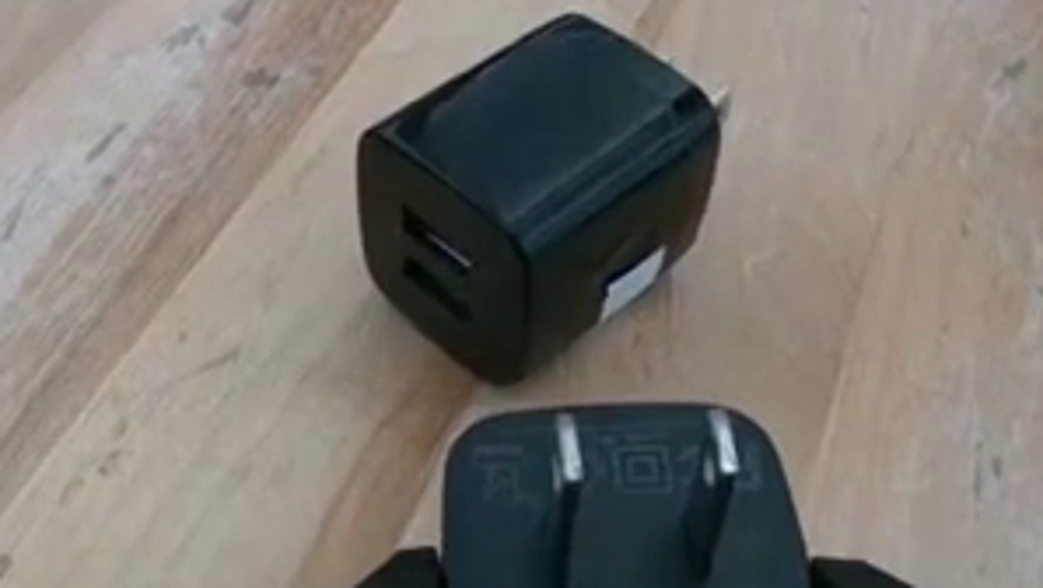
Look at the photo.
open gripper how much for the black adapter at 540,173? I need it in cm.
about 4.9 centimeters
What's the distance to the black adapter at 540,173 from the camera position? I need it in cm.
about 13.8 centimeters
